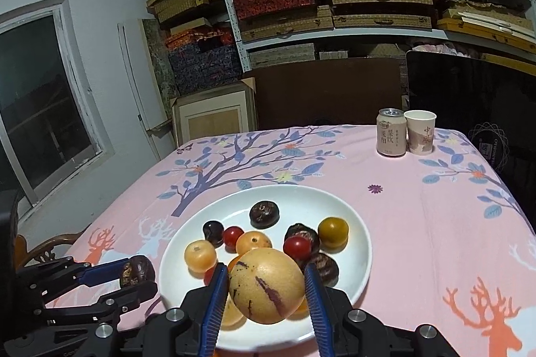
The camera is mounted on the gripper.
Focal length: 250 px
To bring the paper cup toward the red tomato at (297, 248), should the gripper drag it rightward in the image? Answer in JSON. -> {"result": "no"}
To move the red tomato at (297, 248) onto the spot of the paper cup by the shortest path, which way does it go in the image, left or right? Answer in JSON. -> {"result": "right"}
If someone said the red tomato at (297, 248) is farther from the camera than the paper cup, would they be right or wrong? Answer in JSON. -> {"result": "wrong"}
